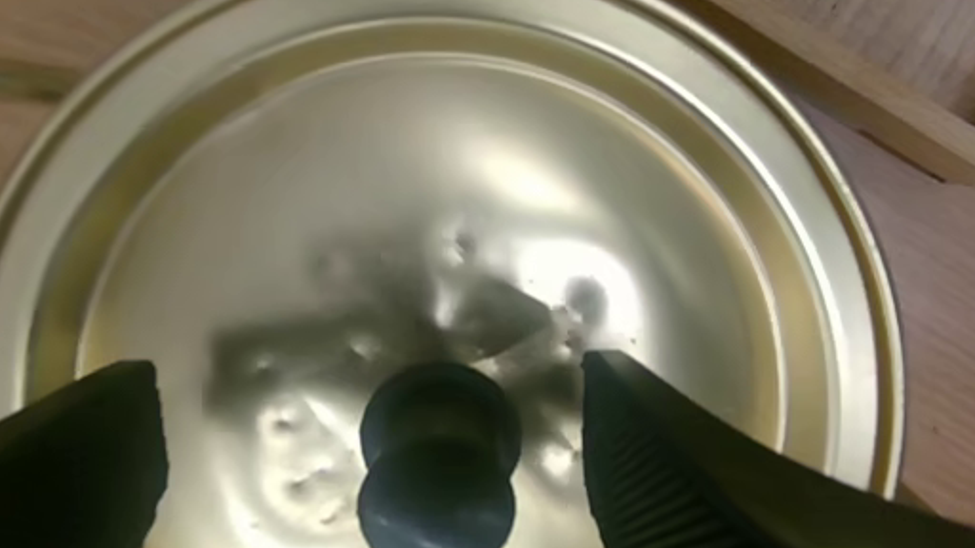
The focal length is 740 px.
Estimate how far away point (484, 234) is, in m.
0.132
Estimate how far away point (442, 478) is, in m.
0.107
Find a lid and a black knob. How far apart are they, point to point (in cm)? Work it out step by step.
Lid: at (383, 160), depth ≈ 13.1 cm
Black knob: at (438, 427), depth ≈ 11.4 cm
Gap in the image plane ≈ 4.4 cm
Depth gap = 13.1 - 11.4 = 1.7 cm
Straight-line distance = √(gap in the image plane² + depth gap²) = √(4.4² + 1.7²) = 4.7 cm
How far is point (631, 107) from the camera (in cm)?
13.2
